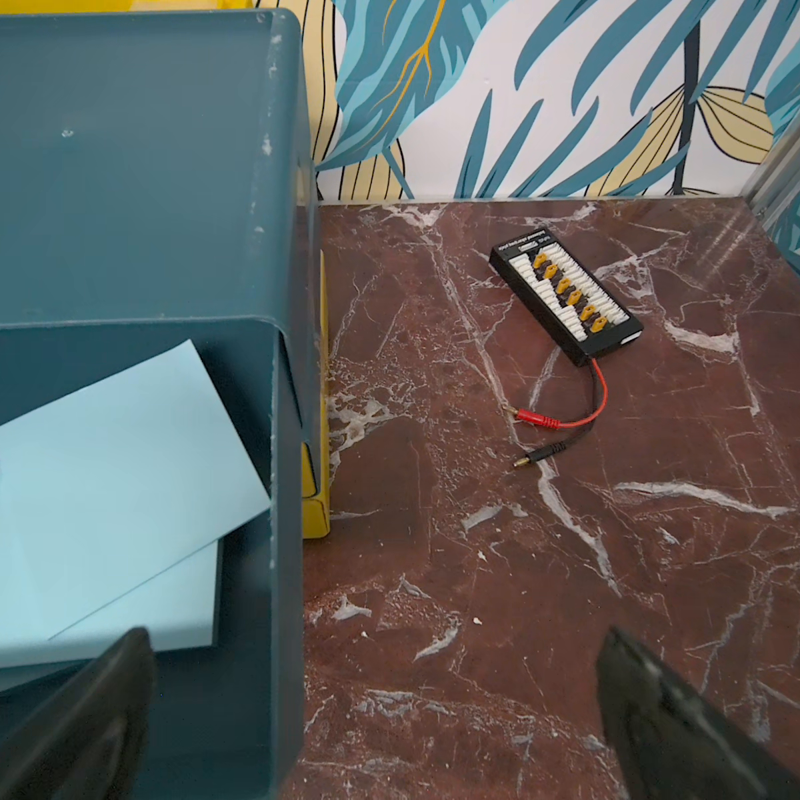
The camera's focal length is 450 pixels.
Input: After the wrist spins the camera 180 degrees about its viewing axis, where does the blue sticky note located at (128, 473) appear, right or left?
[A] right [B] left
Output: A
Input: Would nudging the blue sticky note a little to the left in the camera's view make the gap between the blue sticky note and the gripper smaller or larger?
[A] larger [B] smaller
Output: A
